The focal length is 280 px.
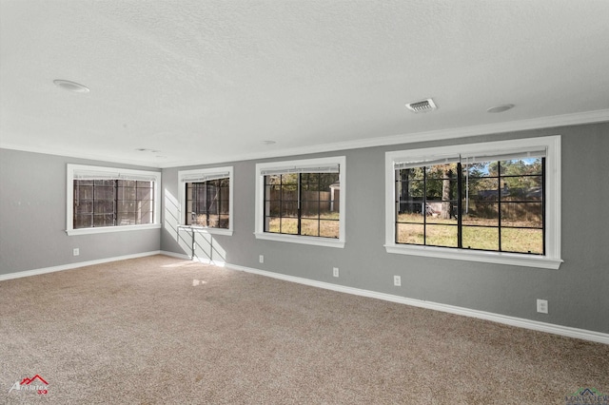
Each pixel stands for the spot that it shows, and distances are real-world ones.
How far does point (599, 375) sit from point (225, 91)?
3793mm

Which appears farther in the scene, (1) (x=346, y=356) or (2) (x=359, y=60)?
(1) (x=346, y=356)

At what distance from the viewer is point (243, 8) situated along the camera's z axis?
1297 mm

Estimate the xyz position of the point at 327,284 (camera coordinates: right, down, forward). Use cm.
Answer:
(37, 129, 444)

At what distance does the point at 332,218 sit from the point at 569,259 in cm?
290

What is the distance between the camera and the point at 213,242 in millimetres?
5902

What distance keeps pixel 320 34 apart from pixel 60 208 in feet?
19.9

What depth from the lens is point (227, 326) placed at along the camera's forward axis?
10.1ft

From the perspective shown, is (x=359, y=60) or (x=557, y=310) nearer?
(x=359, y=60)

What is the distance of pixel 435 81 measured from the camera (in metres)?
2.10

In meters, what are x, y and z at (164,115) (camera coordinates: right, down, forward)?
(-1.46, -0.91, 2.95)

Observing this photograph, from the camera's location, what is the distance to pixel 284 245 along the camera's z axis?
4.91 m

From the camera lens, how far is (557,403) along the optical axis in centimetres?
196

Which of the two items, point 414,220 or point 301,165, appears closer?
point 414,220

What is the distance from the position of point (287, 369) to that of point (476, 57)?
2.62 m

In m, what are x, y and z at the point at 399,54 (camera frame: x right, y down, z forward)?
(0.57, -0.89, 1.71)

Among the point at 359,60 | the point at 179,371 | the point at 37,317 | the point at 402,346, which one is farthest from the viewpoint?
the point at 37,317

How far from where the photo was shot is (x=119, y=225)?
6.28m

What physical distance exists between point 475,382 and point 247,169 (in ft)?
14.7

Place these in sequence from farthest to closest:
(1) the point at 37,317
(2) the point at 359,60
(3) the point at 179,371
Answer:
1. (1) the point at 37,317
2. (3) the point at 179,371
3. (2) the point at 359,60

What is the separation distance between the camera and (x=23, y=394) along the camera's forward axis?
1976mm

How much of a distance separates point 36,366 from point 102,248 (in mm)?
4149

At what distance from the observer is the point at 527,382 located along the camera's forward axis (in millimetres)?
2180
